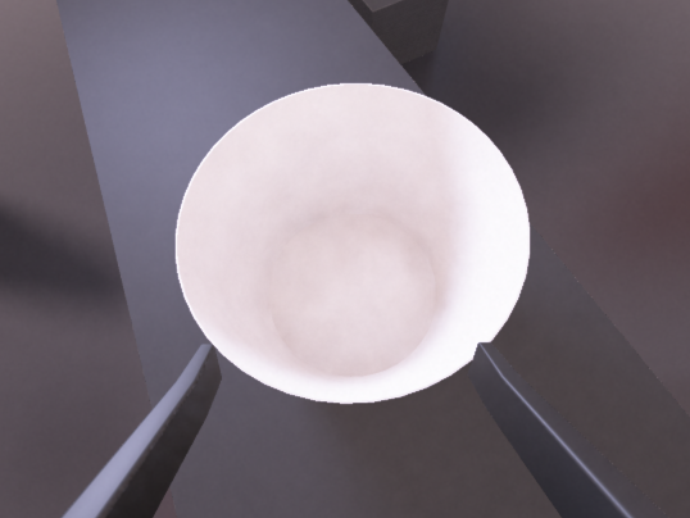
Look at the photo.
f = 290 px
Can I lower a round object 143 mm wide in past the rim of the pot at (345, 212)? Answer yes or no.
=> yes
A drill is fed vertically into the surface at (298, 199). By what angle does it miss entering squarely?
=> 88 degrees
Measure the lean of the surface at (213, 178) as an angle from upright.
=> 0 degrees
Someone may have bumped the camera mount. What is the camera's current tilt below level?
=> 69 degrees
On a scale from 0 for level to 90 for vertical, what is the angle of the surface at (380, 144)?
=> 89 degrees
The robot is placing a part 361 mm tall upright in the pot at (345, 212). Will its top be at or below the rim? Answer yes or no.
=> no
